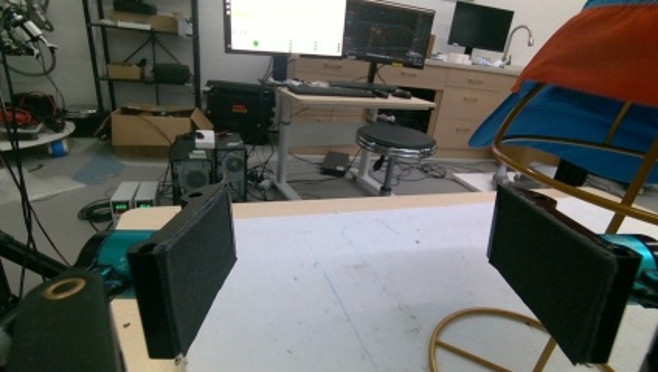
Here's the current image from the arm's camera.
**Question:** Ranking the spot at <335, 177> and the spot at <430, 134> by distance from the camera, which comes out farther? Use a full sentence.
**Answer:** Of the pair the spot at <335, 177> and the spot at <430, 134>, the one farther out is the spot at <430, 134>.

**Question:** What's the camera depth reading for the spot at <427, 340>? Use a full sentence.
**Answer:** The spot at <427, 340> lies at roughly 0.3m from the camera.

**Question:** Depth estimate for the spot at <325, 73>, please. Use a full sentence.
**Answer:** From the look of it, the spot at <325, 73> is 2.6m from the camera.

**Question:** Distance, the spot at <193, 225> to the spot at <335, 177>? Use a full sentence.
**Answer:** The direct distance between the spot at <193, 225> and the spot at <335, 177> works out to 2.3m.

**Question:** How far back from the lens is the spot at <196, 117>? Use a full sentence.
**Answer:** Along the camera's viewing axis, the spot at <196, 117> is 2.5m out.

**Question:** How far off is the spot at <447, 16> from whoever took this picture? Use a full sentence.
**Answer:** The depth of the spot at <447, 16> is 3.1m.

